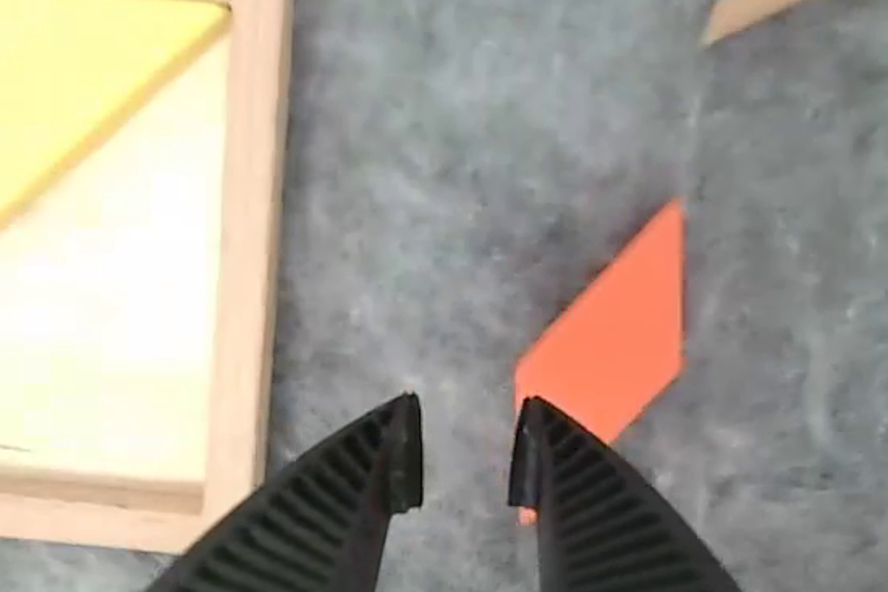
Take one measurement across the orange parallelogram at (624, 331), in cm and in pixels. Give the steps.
True span ≈ 2.8 cm
Endpoints: (582, 292), (674, 379)
Span in pixels = sqrt((674 - 582)^2 + (379 - 292)^2) = 127 px
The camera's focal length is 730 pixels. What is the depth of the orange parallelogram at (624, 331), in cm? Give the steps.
Distance = focal length * true span / span in pixels = 730 * 2.8 / 127 = 16.1 cm
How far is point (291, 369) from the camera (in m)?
0.161
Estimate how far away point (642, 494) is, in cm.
10.1
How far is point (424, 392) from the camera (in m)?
0.163
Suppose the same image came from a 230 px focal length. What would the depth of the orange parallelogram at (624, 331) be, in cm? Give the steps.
Distance = focal length * true span / span in pixels = 230 * 2.8 / 127 = 5.1 cm
